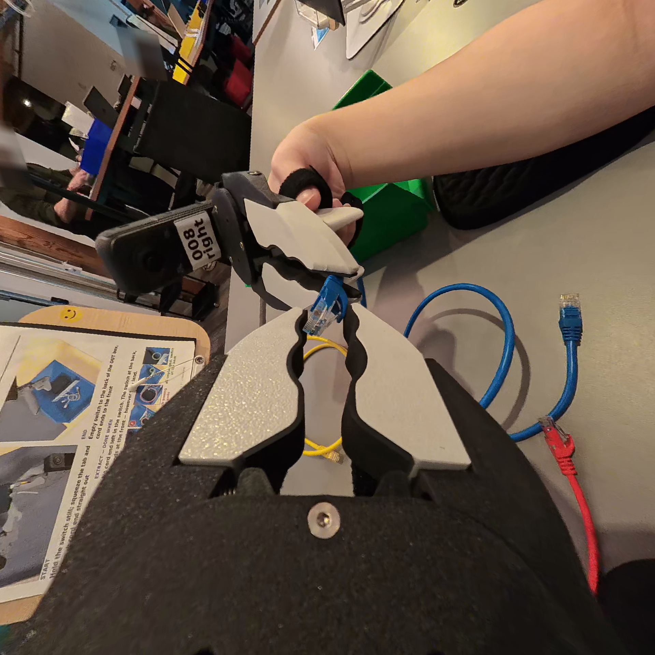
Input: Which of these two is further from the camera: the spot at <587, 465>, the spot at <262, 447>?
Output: spot at <587, 465>
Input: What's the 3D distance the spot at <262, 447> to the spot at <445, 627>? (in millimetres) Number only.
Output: 44
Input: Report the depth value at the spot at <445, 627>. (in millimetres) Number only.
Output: 38
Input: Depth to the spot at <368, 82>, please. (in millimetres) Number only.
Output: 376
